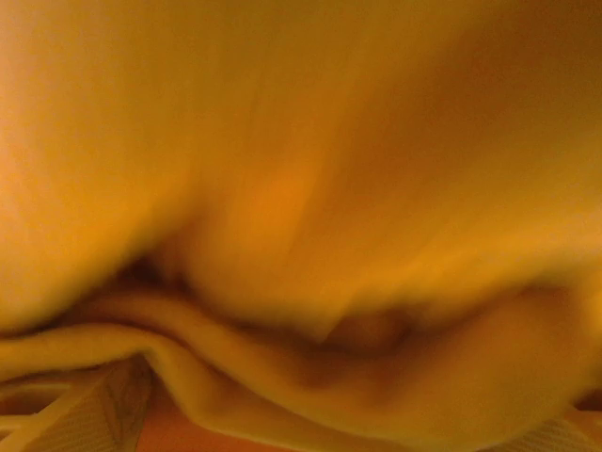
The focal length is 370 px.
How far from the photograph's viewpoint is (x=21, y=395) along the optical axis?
2.80 inches

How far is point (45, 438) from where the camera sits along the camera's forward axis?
58 mm

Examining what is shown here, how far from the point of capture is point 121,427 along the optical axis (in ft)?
0.265

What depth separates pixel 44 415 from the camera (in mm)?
62

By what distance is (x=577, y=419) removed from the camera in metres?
0.059
